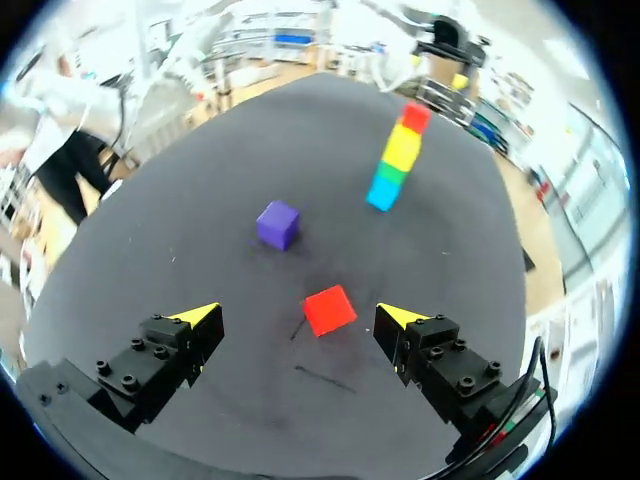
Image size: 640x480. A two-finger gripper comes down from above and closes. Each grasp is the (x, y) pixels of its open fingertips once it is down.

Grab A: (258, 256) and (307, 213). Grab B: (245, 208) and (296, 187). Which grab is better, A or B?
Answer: A

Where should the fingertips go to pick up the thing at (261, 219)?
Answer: [[253, 249], [308, 220]]

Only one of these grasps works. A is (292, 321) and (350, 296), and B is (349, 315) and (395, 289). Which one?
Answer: A

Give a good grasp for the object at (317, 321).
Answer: [[296, 327], [352, 302]]

